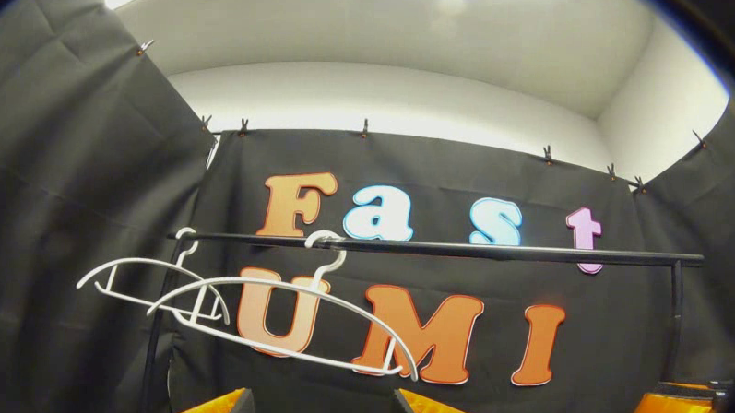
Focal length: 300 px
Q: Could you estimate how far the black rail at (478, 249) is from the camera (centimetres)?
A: approximately 30.7 centimetres
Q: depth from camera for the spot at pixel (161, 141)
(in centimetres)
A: approximately 82.8 centimetres
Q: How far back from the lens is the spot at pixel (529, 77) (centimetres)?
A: approximately 186.6 centimetres
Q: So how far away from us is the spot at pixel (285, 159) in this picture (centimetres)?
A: approximately 105.8 centimetres
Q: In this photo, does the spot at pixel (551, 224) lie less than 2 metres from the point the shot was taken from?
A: yes
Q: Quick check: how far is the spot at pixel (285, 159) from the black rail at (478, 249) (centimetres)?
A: approximately 89.9 centimetres
